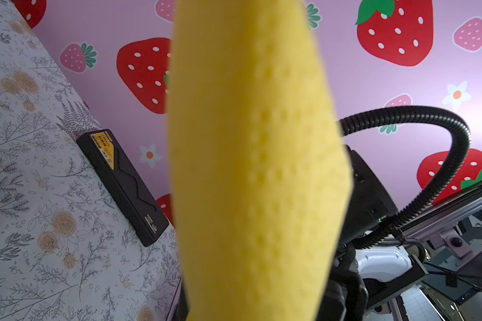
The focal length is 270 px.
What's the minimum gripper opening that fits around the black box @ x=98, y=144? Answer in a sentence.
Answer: The width across the black box @ x=98, y=144 works out to 7.3 cm.
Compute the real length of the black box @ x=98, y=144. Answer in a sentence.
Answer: The maximum extent of the black box @ x=98, y=144 is roughly 24.3 cm.
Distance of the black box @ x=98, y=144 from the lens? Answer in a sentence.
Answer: Looking through the camera, the black box @ x=98, y=144 is about 54.6 cm away.
